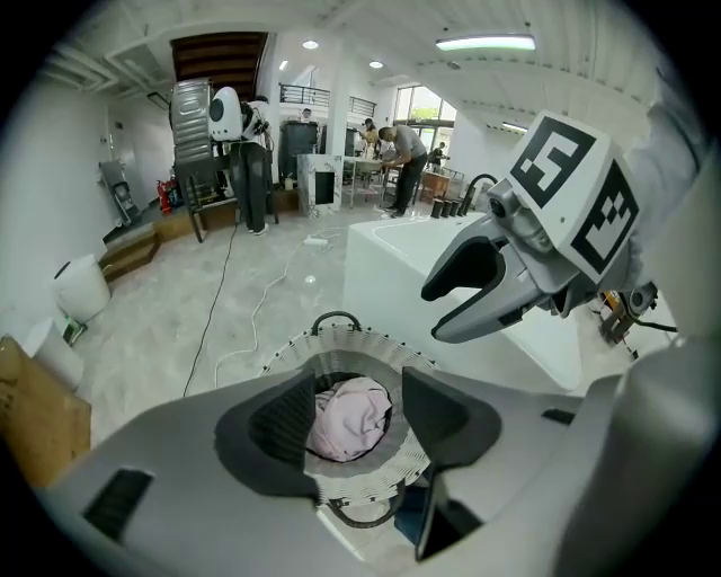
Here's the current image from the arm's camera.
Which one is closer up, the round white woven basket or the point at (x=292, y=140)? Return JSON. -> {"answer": "round white woven basket"}
